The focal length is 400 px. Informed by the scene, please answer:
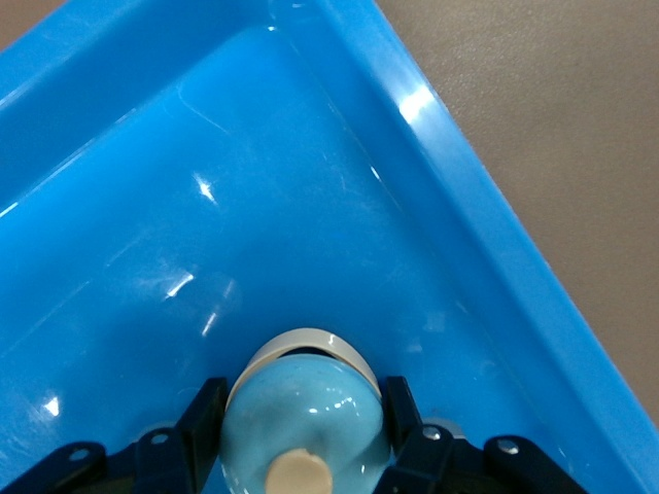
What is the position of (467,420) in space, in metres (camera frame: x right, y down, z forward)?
(0.053, 0.066, 0.153)

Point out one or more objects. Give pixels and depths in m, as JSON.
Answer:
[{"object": "blue bell", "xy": [305, 407], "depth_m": 0.121}]

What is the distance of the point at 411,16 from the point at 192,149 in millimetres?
97

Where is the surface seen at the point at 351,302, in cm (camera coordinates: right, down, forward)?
(0.8, 2.1, 15.4)

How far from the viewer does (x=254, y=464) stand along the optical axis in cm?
12.0

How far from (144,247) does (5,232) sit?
5.8 centimetres

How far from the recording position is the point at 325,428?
0.391ft

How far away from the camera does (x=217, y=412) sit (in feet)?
0.458

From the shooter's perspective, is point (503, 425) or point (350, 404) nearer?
point (350, 404)

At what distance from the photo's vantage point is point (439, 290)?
15.1 centimetres

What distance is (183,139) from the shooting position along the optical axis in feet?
0.503

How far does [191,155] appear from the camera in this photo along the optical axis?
153mm

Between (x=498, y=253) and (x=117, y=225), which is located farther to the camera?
(x=117, y=225)

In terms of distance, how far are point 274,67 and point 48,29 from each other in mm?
72

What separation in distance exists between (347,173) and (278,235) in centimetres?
3.5

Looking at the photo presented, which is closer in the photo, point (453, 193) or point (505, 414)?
point (453, 193)

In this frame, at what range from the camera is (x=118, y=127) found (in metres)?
0.154

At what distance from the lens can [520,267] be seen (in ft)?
0.395
